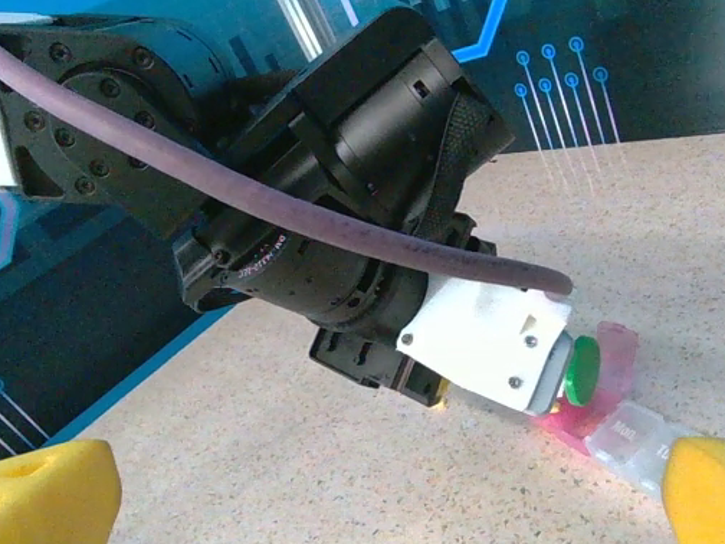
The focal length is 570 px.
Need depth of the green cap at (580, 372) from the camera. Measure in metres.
~0.273 metres
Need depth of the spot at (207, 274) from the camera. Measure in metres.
~0.219 metres
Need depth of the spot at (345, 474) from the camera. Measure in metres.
~0.413 metres
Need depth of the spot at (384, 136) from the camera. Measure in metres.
~0.193 metres
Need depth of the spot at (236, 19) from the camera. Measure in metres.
~0.826 metres
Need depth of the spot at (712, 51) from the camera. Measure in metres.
~0.523 metres
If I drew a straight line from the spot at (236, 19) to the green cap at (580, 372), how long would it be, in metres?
~0.754 metres
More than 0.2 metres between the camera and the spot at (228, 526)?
yes
